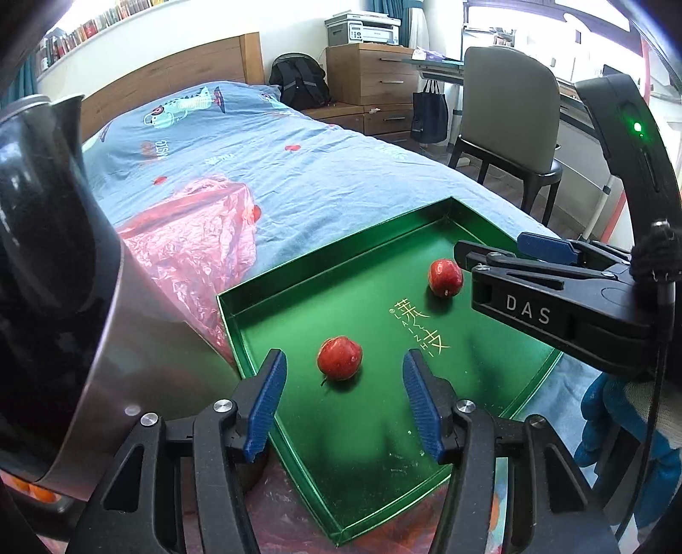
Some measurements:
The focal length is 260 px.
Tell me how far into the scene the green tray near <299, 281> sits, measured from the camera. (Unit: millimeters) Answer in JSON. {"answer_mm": 256}
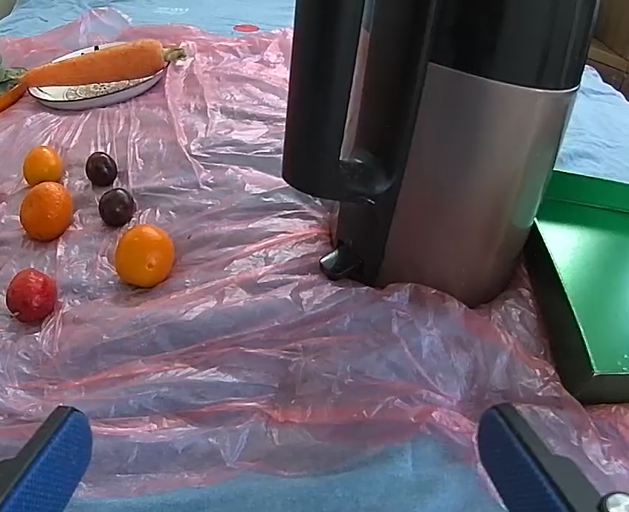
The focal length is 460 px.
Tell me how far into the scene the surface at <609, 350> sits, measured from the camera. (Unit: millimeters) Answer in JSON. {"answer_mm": 264}
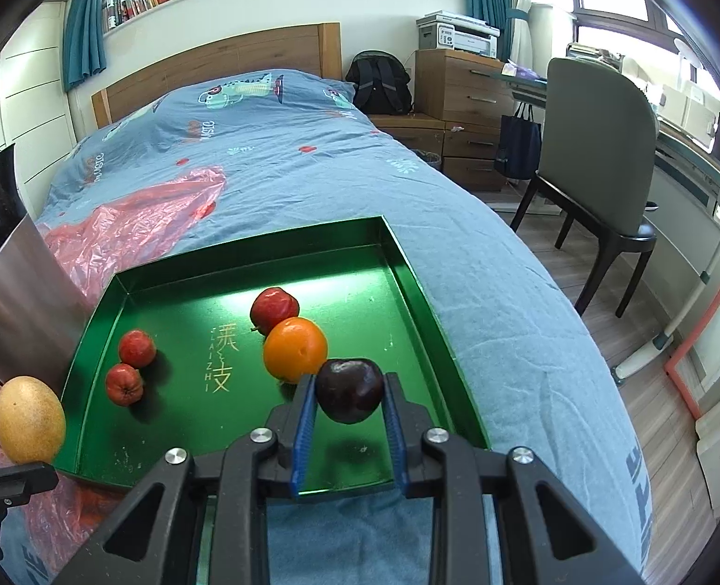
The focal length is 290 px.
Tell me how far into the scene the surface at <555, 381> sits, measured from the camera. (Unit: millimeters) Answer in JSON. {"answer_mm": 158}
